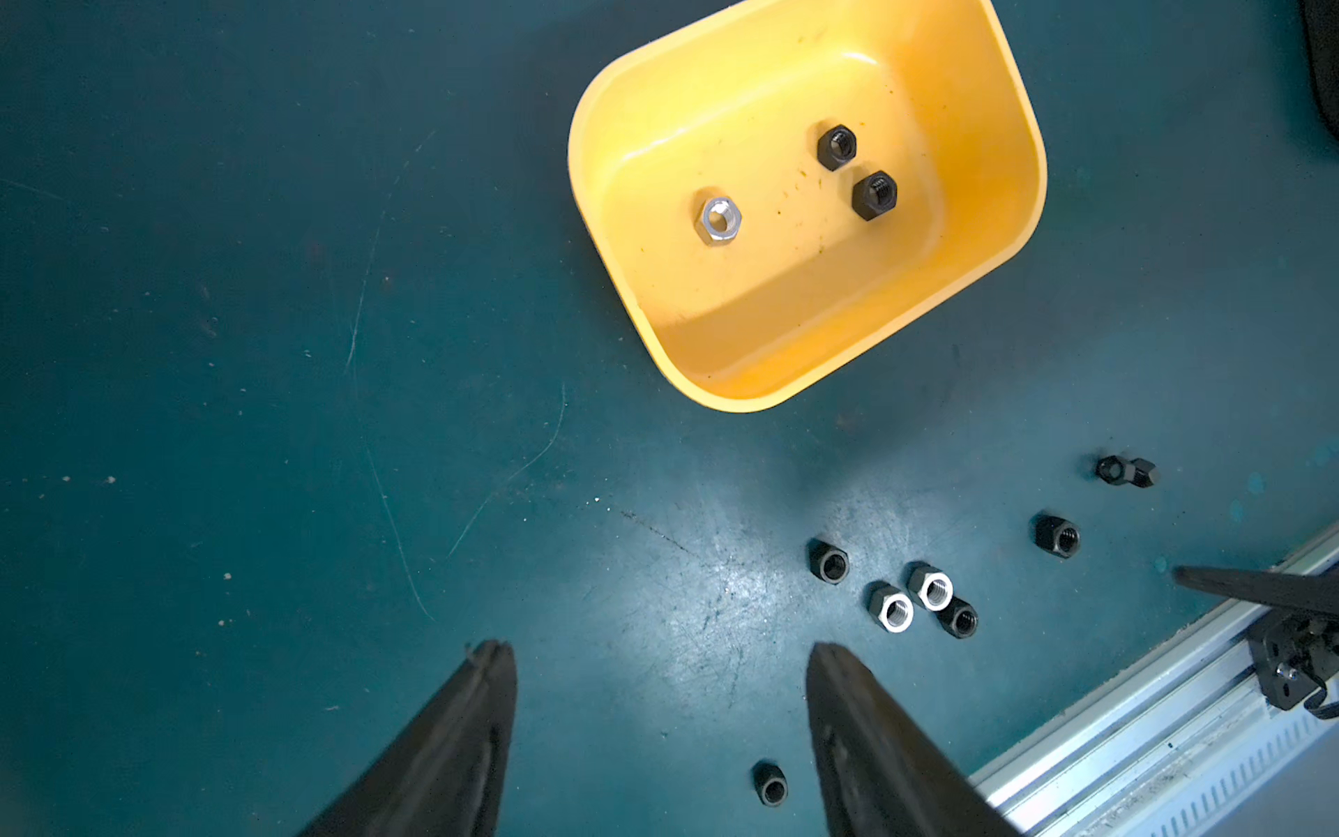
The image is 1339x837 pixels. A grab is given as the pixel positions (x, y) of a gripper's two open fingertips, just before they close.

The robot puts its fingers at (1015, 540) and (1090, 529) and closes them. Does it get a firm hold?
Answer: Yes

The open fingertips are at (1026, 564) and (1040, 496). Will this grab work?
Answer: No

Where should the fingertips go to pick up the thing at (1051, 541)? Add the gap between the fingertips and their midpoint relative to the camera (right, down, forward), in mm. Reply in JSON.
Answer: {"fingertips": [[1045, 568], [1060, 502]], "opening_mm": 46, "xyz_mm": [281, 88, 336]}

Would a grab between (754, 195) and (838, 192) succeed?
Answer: No

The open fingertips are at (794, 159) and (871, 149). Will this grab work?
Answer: Yes

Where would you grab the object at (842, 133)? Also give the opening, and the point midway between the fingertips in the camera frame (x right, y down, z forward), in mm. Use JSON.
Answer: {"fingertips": [[815, 128], [850, 174]], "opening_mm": 35, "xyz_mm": [108, -150, 296]}

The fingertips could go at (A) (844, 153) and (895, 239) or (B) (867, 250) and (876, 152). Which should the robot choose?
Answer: B

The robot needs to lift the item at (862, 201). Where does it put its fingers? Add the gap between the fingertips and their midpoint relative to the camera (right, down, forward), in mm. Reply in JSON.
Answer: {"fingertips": [[839, 190], [898, 210]], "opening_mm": 44, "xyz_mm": [134, -123, 302]}

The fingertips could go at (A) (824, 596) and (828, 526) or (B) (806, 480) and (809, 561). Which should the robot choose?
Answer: A

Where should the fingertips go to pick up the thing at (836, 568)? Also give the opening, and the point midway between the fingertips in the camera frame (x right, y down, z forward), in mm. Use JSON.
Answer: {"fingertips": [[810, 593], [842, 529]], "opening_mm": 43, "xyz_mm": [106, 94, 301]}

